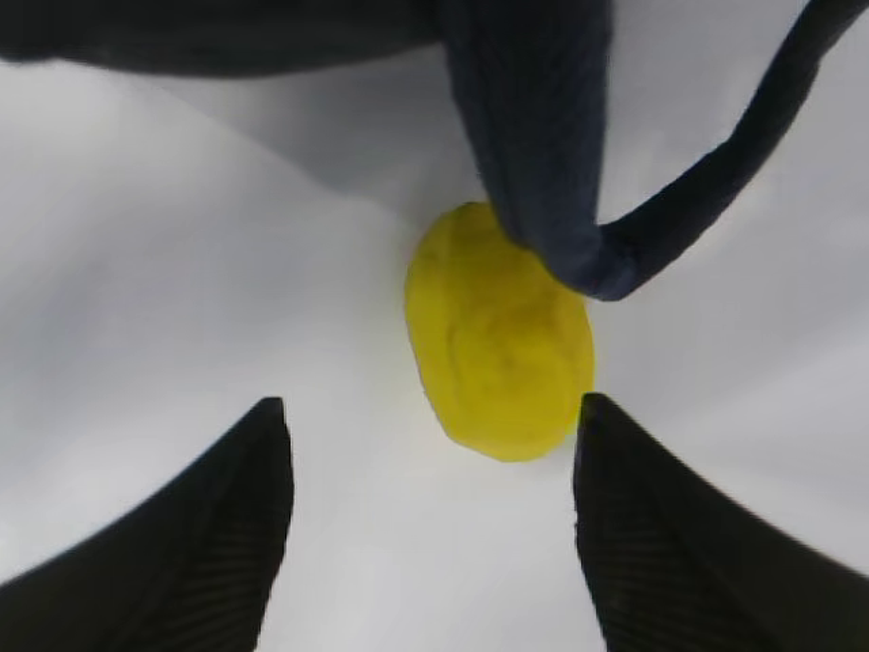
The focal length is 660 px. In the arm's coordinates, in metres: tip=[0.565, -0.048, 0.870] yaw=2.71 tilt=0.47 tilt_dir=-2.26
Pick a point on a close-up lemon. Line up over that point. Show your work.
Close-up lemon: pixel (500, 341)
Going straight down, the gripper lands at: (388, 387)
Offset right in the picture ≈ 0.027 m
Offset up in the picture ≈ 0.016 m
Picture right, in the arm's axes = (cos(yaw), sin(yaw)) = (cos(2.71), sin(2.71)) = (-0.908, 0.418)
Picture up, in the arm's axes = (-sin(yaw), cos(yaw)) = (-0.418, -0.908)
Move = offset right × picture right + offset up × picture up = 0.027 × (-0.908, 0.418) + 0.016 × (-0.418, -0.908) = (-0.031, -0.003) m
New position = tip + move = (0.565, -0.048) + (-0.031, -0.003) = (0.534, -0.051) m
Length of the move = √((-0.031)² + (-0.003)²) = 0.031 m
Lined up before moving (within 0.02 m)? 0.031 ≥ 0.02, so no
